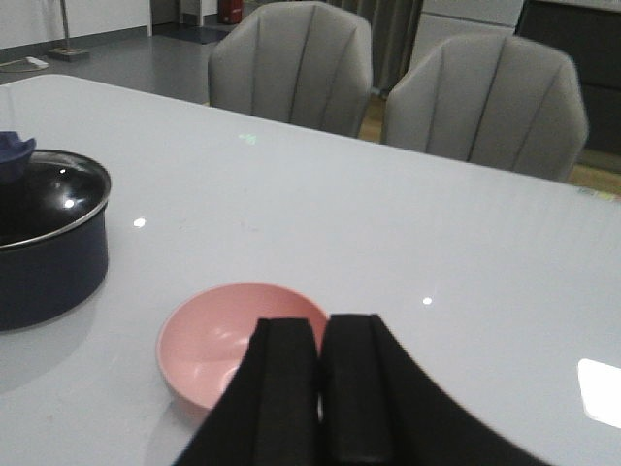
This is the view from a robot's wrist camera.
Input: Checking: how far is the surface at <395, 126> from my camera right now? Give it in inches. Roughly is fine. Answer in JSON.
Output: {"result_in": 49}
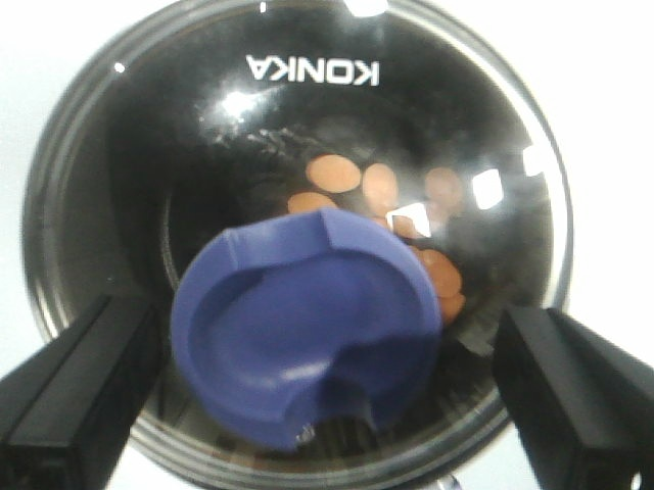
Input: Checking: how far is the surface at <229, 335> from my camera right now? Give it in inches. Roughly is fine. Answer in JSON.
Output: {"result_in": 5}
